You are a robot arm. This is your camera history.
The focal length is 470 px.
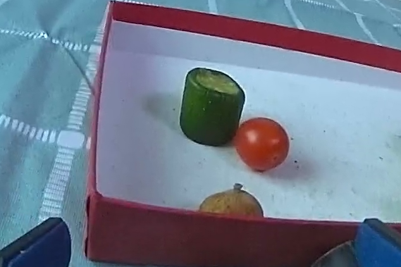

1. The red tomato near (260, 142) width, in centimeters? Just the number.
2.9
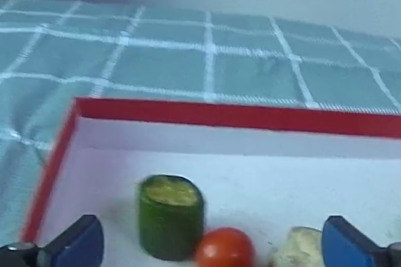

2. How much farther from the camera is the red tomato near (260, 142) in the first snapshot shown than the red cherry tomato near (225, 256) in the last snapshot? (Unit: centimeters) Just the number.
3.4
